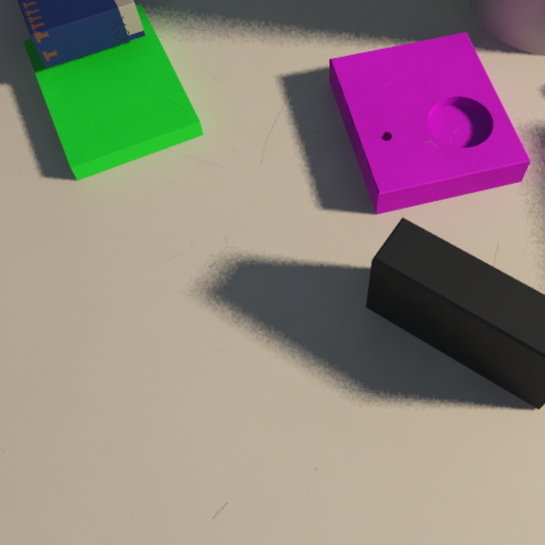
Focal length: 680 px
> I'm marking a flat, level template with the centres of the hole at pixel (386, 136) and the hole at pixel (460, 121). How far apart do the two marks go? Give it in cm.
2.9
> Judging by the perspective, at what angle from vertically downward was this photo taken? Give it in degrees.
28
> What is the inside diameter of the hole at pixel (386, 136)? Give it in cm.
0.4
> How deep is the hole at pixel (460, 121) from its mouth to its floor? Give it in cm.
0.5
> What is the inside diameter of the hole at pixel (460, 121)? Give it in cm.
2.4
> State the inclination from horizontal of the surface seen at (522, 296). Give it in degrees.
0
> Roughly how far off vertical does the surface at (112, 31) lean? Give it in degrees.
10
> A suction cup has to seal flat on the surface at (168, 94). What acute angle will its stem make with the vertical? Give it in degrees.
0
